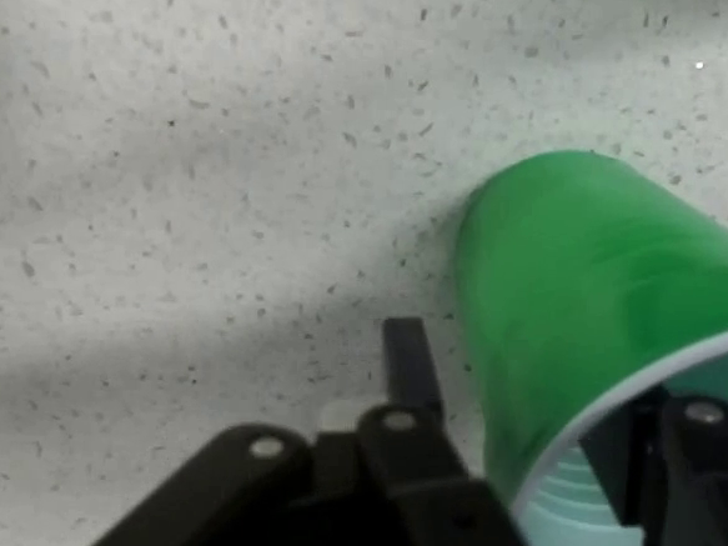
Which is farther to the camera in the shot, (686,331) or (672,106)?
(672,106)

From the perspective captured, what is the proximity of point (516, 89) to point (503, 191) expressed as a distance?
0.027 meters

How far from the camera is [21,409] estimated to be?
0.265 metres

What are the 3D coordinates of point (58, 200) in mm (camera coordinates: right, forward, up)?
(-80, 236, 19)

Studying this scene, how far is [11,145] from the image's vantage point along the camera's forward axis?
22.8 cm

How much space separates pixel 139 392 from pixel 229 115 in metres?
0.089

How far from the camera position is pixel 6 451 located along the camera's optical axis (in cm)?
27.1

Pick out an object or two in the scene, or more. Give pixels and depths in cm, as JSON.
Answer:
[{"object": "green cup", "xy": [591, 266], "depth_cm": 17.5}]

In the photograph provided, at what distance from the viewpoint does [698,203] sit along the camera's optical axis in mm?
257

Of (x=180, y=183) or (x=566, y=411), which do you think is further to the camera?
(x=180, y=183)

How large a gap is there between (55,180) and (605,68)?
0.144m

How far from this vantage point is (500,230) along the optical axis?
0.218 m

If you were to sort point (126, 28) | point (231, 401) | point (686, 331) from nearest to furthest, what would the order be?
point (686, 331) → point (126, 28) → point (231, 401)

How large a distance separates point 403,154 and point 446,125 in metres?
0.013

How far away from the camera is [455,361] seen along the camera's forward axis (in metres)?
0.274

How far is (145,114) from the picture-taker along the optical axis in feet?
0.747

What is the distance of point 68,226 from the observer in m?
0.239

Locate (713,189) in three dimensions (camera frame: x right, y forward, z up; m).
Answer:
(0.097, 0.256, 0.023)
